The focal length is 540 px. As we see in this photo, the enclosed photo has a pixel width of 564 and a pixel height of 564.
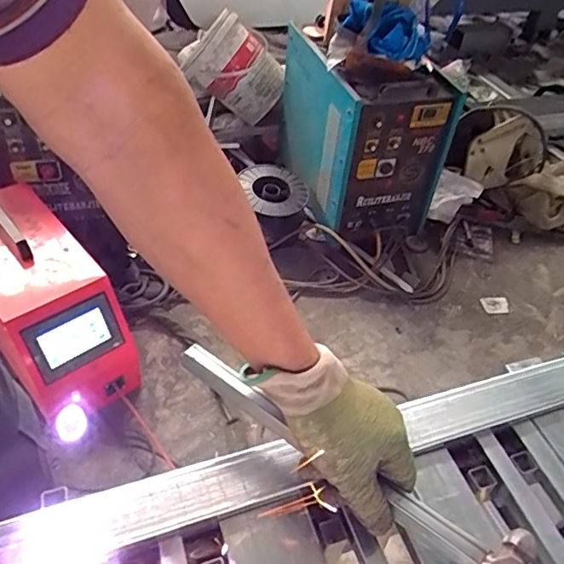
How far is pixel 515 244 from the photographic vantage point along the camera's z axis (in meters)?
2.23

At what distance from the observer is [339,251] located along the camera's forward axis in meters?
1.87

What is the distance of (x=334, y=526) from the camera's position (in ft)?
1.62

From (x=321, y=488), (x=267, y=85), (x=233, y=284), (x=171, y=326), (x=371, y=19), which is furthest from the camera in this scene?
(x=267, y=85)

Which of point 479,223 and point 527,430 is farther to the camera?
point 479,223

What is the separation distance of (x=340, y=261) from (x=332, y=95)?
0.56 metres

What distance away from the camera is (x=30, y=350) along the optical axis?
1222 millimetres

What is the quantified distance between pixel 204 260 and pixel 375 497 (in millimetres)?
239

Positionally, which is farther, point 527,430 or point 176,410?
point 176,410

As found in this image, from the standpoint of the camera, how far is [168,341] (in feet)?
5.30

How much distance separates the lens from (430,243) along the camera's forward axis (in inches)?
82.19

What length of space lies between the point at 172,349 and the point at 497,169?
147.0cm

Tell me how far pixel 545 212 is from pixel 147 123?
7.389 feet

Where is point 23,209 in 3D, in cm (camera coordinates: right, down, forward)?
(-66.6, -18.8, 139.1)

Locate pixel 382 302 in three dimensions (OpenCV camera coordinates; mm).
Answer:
(337, 70, 1818)

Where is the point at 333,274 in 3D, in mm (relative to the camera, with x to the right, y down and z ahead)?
(178, -25, 1868)

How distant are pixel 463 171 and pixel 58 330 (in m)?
1.58

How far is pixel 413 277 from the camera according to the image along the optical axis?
1.91 meters

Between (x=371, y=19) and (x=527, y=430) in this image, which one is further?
(x=371, y=19)

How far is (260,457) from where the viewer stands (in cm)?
51.8

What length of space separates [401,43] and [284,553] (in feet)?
4.33

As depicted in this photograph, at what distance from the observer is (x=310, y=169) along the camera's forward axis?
1879mm

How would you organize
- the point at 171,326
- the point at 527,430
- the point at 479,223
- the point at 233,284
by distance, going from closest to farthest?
the point at 233,284 → the point at 527,430 → the point at 171,326 → the point at 479,223
